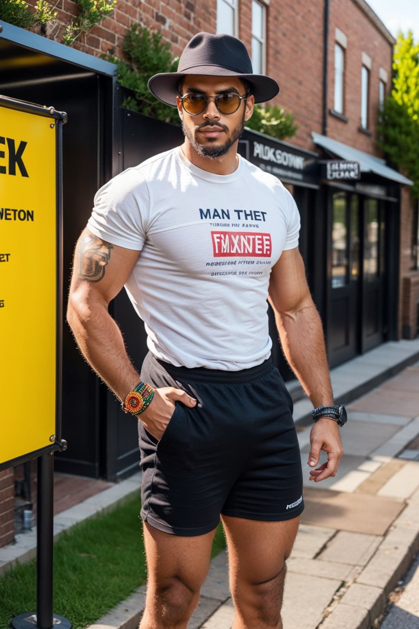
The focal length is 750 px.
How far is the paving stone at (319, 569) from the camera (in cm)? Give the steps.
Edges: (287, 563), (356, 575)
Physical span ≈ 37.0 cm
Span in the image = √((356 - 287)² + (575 - 563)²) = 70 px
Depth = focal length · physical span / span in the image = 750 · 37.0 / 70 = 396.4 cm
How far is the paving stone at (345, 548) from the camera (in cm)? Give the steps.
Edges: (316, 559), (382, 538)
Physical span ≈ 39.1 cm
Span in the image = √((382 - 316)² + (559 - 538)²) = 69 px
Depth = focal length · physical span / span in the image = 750 · 39.1 / 69 = 425.0 cm
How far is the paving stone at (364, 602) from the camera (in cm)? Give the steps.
Edges: (350, 586), (381, 614)
Physical span ≈ 20.1 cm
Span in the image = √((381 - 350)² + (614 - 586)²) = 42 px
Depth = focal length · physical span / span in the image = 750 · 20.1 / 42 = 358.9 cm
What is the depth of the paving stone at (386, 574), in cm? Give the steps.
Edges: (358, 583), (417, 551)
Physical span ≈ 35.8 cm
Span in the image = √((417 - 358)² + (583 - 551)²) = 67 px
Depth = focal length · physical span / span in the image = 750 · 35.8 / 67 = 400.7 cm
